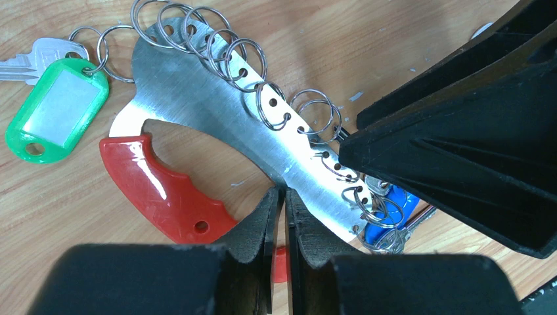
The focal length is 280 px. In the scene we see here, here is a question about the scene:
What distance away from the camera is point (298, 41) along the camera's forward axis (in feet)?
0.46

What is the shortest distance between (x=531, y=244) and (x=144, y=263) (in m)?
0.12

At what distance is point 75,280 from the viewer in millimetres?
30

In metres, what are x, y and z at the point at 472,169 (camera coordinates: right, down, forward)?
(0.068, 0.003, 0.102)

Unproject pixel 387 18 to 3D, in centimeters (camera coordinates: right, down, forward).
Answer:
(5.6, -7.6, 15.1)

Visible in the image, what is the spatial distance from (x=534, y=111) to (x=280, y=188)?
0.10 metres

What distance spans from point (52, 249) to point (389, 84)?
0.19 m

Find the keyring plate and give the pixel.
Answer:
(190, 85)

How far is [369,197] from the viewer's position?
0.543ft

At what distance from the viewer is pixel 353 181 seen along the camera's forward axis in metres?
0.16

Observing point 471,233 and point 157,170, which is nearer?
point 157,170

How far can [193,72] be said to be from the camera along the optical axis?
0.13m

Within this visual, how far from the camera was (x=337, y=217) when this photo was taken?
16.4 cm

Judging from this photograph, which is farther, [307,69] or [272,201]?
[307,69]

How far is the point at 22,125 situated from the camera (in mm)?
112

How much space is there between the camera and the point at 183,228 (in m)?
0.14

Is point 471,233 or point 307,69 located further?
point 471,233

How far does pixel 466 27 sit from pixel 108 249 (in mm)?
203
